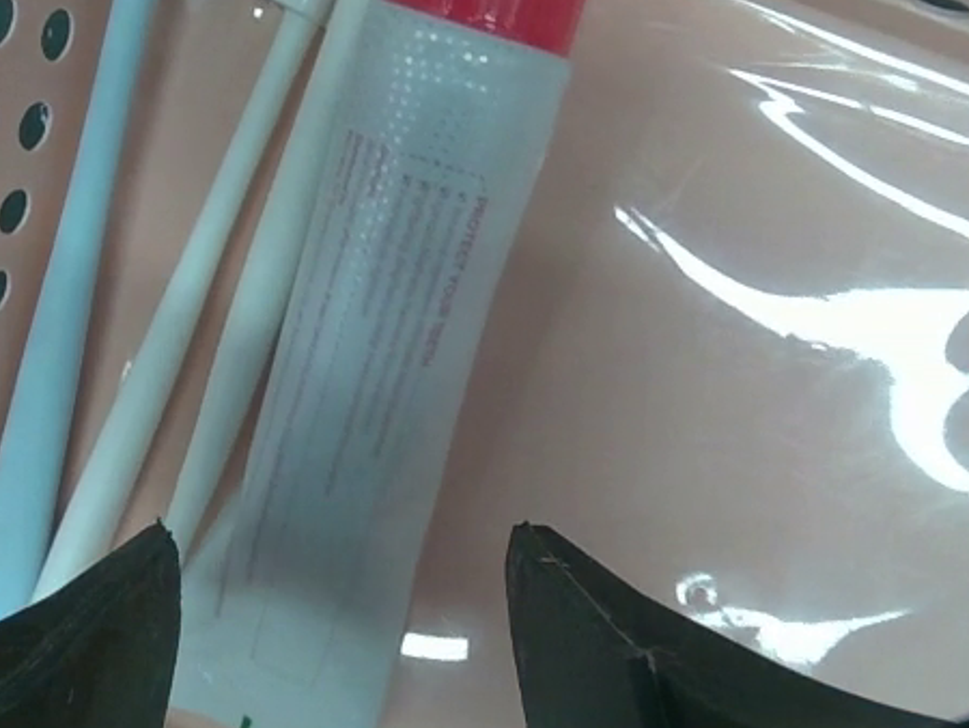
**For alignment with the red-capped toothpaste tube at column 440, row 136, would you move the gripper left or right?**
right

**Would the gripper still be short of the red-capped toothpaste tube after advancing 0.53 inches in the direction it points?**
yes

